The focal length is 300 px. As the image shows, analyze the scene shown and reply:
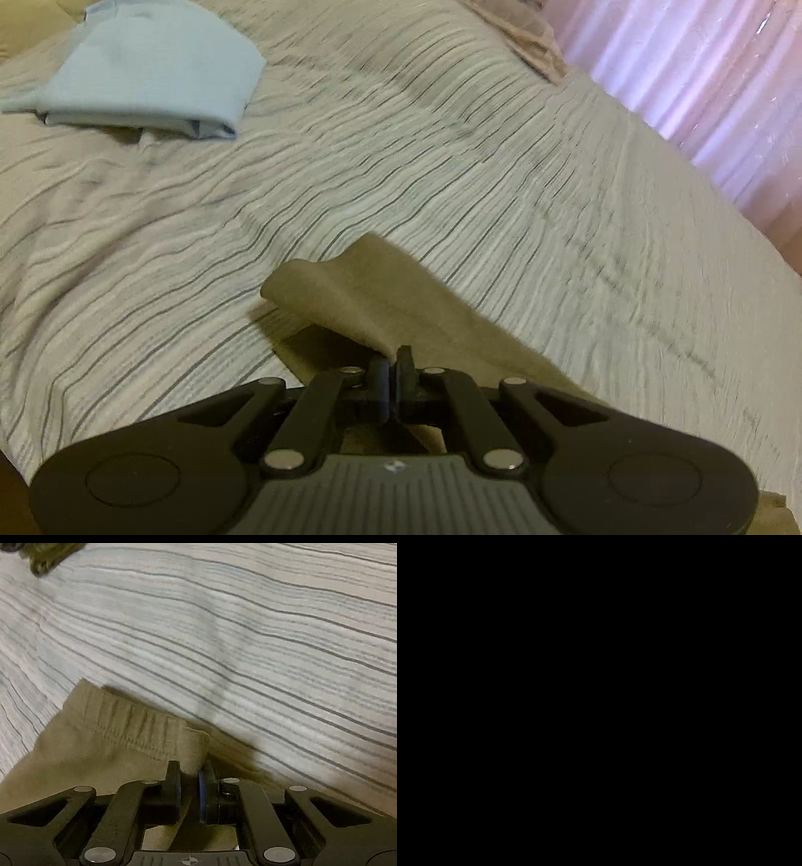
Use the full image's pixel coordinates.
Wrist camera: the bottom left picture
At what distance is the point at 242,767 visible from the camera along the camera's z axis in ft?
0.59

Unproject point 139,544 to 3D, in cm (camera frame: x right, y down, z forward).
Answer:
(-5.8, -16.1, 26.8)

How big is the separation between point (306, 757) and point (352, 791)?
0.114ft

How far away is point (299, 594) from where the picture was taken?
190 millimetres

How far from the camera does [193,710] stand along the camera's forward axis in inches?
7.97

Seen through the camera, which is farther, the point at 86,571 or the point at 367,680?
the point at 86,571

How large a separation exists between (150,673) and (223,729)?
73mm

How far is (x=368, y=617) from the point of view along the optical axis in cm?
16.1

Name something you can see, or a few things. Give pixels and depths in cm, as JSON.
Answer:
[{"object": "bedspread", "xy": [313, 594], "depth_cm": 18.5}]

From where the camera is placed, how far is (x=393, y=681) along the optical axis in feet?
0.48

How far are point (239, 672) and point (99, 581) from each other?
0.628 ft

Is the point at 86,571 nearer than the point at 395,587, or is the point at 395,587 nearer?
the point at 395,587

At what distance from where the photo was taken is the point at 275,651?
0.19 metres

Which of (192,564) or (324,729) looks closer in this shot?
(324,729)

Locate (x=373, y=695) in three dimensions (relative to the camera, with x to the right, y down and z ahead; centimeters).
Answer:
(10.0, -0.4, 15.0)

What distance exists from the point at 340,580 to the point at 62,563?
0.37m

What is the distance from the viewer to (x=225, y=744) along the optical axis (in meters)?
0.19

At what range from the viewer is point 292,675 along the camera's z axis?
181 mm
